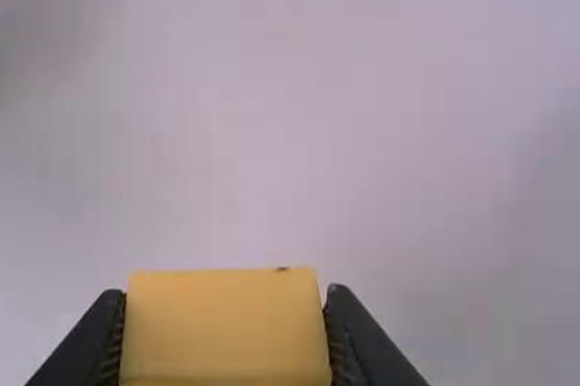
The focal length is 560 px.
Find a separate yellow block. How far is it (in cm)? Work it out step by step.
Position in the image: (225, 371)
Opposite edges: (122, 358), (327, 358)
Span in the image = 327 − 122 = 205 px
True span ≈ 2.9 cm
Distance from the camera = focal length × true span / span in the image = 560 × 2.9 / 205 = 7.9 cm
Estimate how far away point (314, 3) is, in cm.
22.2
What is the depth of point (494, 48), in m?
0.186
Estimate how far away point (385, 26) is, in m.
0.206
